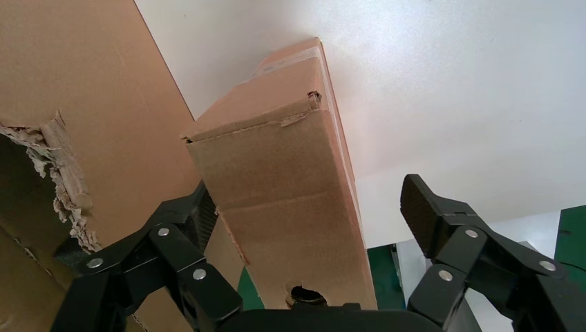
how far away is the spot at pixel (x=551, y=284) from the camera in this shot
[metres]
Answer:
about 0.085 metres
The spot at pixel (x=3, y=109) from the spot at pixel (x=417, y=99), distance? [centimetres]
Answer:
about 33.9 centimetres
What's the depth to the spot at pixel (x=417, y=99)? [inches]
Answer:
about 12.9 inches
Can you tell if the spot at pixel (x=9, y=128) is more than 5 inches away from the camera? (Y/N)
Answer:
Y
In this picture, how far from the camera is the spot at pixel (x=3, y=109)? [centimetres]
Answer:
about 15.8 centimetres
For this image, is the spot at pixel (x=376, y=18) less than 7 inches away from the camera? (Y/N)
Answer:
N
